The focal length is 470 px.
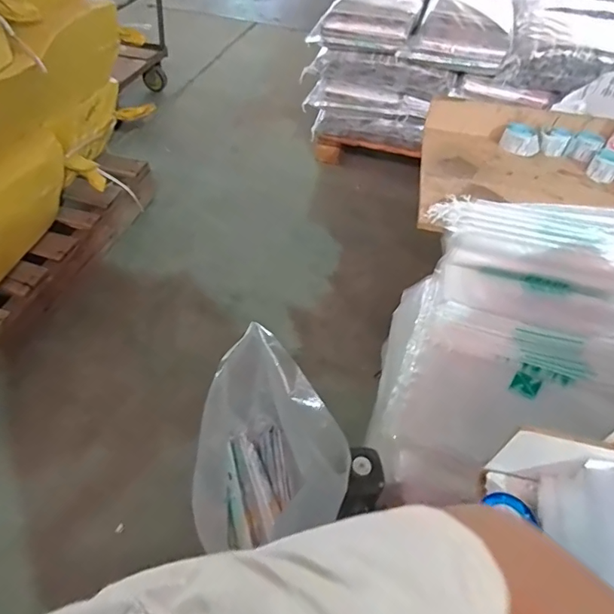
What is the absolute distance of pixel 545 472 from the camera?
1.996ft

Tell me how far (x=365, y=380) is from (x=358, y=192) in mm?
848

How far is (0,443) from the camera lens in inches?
44.99

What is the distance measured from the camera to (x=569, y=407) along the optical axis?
869 millimetres

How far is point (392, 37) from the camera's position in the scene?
163.1 cm

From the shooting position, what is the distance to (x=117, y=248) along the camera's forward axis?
150.4 cm

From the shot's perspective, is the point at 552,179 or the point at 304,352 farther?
the point at 304,352

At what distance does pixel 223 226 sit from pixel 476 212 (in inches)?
37.61

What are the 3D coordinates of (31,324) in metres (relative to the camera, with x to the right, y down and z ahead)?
(-0.759, 0.047, 1.264)

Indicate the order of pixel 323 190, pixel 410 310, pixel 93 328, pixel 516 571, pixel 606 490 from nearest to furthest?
pixel 516 571, pixel 606 490, pixel 410 310, pixel 93 328, pixel 323 190

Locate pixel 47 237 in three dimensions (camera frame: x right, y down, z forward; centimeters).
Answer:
(-75.0, -20.1, 132.1)

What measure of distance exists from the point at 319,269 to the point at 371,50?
2.757 ft

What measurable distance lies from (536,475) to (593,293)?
0.551 m

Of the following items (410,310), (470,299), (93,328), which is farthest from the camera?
(93,328)

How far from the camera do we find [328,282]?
150.4 cm

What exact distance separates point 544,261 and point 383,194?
902 millimetres

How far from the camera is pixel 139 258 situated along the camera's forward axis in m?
1.486

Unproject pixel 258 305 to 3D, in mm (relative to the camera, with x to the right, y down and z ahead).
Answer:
(-148, -5, 1411)

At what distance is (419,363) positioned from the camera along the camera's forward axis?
0.915 m

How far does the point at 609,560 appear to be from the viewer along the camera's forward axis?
0.503m

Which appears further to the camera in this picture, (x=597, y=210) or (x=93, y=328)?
(x=93, y=328)

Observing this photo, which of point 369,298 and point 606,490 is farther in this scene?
point 369,298

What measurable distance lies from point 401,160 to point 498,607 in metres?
1.865
